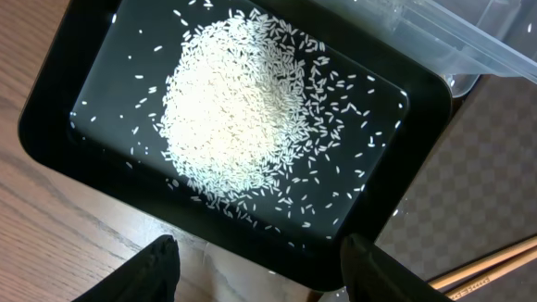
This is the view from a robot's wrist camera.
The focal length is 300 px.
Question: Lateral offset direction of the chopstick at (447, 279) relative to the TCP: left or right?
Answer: right

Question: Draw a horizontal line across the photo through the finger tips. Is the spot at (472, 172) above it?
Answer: yes

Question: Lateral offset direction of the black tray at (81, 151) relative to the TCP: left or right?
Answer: left

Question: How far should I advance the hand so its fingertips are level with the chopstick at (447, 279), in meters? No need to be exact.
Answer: 0.13

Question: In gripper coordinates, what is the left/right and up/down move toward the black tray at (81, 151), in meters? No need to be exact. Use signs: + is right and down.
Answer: (-0.15, 0.04)

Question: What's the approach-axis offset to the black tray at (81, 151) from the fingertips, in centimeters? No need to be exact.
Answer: 15

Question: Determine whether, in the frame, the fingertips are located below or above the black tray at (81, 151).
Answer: below

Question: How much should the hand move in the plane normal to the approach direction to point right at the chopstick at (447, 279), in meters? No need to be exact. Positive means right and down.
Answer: (0.18, 0.17)

